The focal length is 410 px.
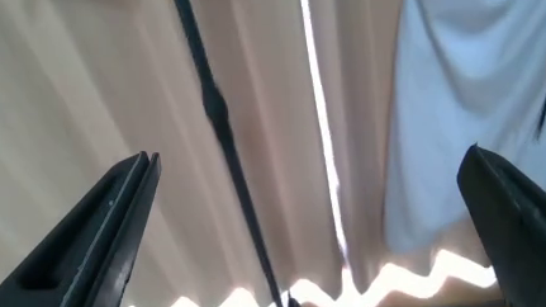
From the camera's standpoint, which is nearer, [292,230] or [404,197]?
[404,197]

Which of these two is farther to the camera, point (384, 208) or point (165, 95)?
point (384, 208)

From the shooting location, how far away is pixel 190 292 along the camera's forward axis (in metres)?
1.240

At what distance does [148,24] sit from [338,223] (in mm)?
610

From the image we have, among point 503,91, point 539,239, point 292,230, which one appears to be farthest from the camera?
point 292,230

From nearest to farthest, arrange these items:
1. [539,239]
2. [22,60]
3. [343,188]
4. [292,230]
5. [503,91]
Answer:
[539,239]
[503,91]
[22,60]
[343,188]
[292,230]

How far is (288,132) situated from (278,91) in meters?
0.098

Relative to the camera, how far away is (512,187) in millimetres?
125

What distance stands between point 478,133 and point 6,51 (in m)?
0.837

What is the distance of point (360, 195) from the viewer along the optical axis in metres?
0.965

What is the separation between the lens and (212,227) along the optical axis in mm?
1098

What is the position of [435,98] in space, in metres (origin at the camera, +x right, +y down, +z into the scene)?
(0.278, -0.095, 0.730)

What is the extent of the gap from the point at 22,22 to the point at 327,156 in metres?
0.603

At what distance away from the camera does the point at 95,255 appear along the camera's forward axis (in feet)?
0.340

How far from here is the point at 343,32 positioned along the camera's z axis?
27.79 inches

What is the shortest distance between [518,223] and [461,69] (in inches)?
23.53

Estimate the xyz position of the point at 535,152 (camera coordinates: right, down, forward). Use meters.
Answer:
(0.391, -0.001, 0.621)

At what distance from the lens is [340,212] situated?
0.991 metres

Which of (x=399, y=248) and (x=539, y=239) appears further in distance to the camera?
(x=399, y=248)

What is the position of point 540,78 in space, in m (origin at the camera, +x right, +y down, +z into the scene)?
(0.359, -0.102, 0.566)

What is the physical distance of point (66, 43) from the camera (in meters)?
0.704

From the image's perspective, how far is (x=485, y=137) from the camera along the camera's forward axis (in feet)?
2.336

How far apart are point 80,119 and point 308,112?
17.95 inches
